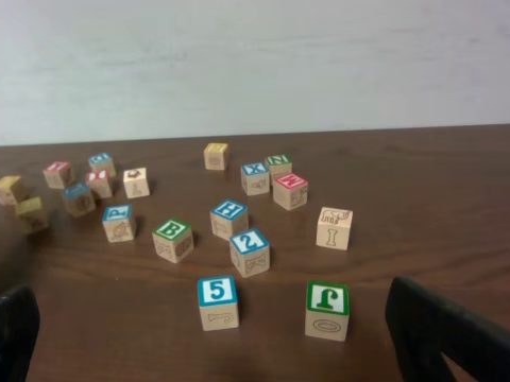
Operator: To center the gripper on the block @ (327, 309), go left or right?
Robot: Confirmed: right.
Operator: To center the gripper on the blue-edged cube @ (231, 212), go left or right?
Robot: Confirmed: right.
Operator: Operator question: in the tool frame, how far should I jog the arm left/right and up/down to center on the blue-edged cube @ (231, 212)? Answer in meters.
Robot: Shift 0.026 meters right and 0.102 meters down.
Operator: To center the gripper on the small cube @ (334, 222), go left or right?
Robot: Confirmed: right.
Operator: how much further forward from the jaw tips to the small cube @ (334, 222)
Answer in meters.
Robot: Approximately 0.218 meters.
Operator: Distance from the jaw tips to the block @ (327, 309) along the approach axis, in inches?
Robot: Estimated 4.7 inches.
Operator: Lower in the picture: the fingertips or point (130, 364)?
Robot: In the picture, point (130, 364) appears lower than the fingertips.
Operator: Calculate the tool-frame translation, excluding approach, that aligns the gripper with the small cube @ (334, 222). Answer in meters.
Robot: Shift 0.123 meters right and 0.096 meters down.
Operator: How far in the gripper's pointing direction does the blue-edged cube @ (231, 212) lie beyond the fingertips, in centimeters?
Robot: Looks like 24.7 centimeters.
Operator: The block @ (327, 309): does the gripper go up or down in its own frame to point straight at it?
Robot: It's down in the gripper's frame.
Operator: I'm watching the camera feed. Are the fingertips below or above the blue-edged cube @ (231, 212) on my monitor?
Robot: The fingertips appear below the blue-edged cube @ (231, 212) in the image.
